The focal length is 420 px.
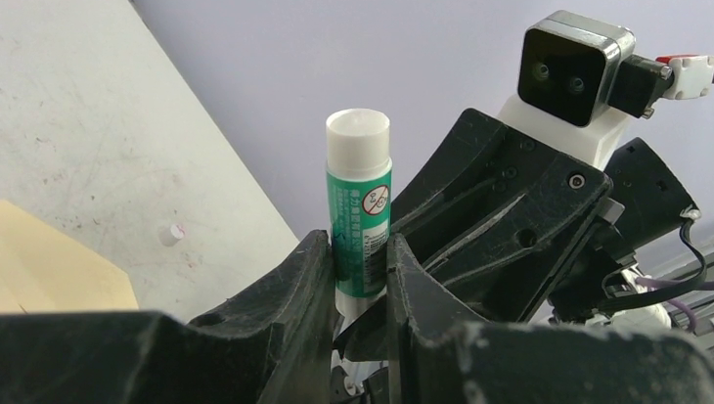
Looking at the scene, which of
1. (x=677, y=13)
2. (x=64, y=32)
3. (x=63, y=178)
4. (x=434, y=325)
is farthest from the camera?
(x=677, y=13)

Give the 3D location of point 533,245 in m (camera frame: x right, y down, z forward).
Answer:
(0.072, 0.018, 0.171)

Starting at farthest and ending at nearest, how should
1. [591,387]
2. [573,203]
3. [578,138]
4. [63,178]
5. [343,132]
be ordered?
1. [63,178]
2. [578,138]
3. [573,203]
4. [343,132]
5. [591,387]

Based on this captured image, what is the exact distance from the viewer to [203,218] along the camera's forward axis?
589 mm

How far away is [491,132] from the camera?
0.650 ft

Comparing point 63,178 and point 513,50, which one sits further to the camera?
point 513,50

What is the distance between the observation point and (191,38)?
761 mm

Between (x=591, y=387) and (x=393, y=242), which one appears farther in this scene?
(x=393, y=242)

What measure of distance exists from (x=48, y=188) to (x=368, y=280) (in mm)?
409

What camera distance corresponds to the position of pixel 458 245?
176mm

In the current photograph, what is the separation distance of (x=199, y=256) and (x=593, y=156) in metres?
0.48

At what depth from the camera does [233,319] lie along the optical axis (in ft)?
0.24

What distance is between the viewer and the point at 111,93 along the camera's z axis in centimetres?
55.6

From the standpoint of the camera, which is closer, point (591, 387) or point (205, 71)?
point (591, 387)

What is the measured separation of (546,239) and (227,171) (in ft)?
1.99

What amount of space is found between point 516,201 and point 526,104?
2.38 inches

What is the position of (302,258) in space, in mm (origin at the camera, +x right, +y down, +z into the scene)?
(-14, 15, 115)

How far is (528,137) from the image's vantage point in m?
0.20

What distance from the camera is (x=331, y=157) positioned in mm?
118

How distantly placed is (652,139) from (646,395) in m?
0.89

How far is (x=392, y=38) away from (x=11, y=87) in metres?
0.52

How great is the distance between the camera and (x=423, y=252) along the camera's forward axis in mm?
196

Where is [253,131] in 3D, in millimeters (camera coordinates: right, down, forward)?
(-191, -131, 793)
